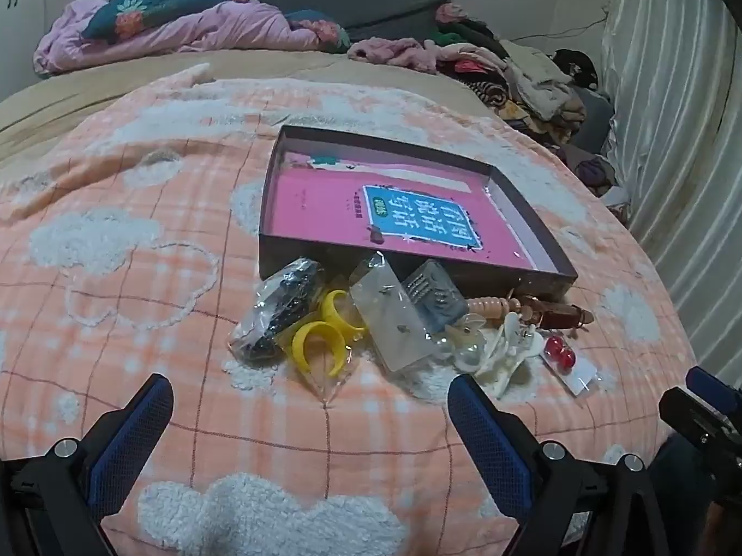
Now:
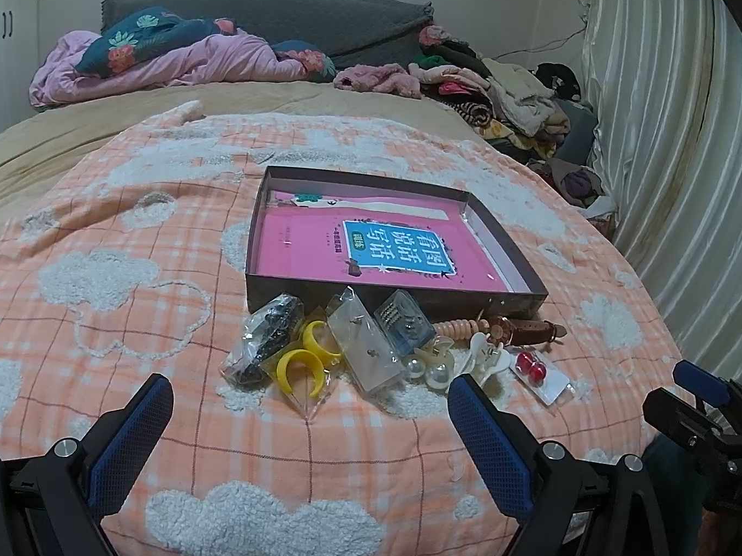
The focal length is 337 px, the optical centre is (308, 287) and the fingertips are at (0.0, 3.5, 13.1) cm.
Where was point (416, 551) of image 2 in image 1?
[437, 551]
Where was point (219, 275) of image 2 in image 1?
[228, 236]
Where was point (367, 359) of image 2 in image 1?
[395, 335]
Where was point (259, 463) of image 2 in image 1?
[270, 453]
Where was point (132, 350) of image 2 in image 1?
[128, 319]
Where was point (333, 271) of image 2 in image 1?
[354, 236]
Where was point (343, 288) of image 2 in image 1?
[371, 253]
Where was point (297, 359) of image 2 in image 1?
[315, 333]
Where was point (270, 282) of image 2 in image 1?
[286, 244]
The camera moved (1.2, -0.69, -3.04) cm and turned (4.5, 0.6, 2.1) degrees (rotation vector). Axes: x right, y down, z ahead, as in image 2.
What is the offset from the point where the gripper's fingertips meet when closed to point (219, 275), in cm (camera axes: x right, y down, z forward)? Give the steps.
Match in image 1: (228, 236)
Lens distortion: small
With the camera's turn undone = (228, 236) rotated by (-4.5, -0.6, -2.1) degrees = (224, 266)
Disparity in y = 266 − 275 = -9 px, too small to triangulate
Depth by eye ≈ 31.3 cm
Right of the camera ≈ -8.4 cm
Down from the camera ≈ -1.2 cm
Offset = (right, down, depth) − fingertips = (-8.4, -1.2, 31.3) − (0.0, 3.5, 13.1) = (-8.4, -4.7, 18.2) cm
Between the fingers? no
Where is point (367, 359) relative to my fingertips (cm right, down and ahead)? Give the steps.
Match in image 1: (395, 335)
Lens distortion: small
With the camera's turn undone = (395, 335) rotated by (-4.5, -0.6, -2.1) degrees = (395, 359)
Disparity in x = 395 − 367 = 28 px
Pixels from centre = 395 − 308 = 87 px
Depth = (focal length × move right − pixels from centre × move ahead) / disparity = (337 × 1.2 − 87 × (-3.04)) / 28 = (404.4 − (-264.48)) / 28 = 668.88 / 28 = 23.9 cm
Right of the camera = (x − centre x) × depth / focal length = (367 − 308) × 23.9 / 337 = 4.2 cm
Down from the camera = (y − centre y) × depth / focal length = (359 − 287) × 23.9 / 337 = 5.1 cm
Offset = (right, down, depth) − fingertips = (4.2, 5.1, 23.9) − (0.0, 3.5, 13.1) = (4.2, 1.6, 10.8) cm
Between the fingers? no
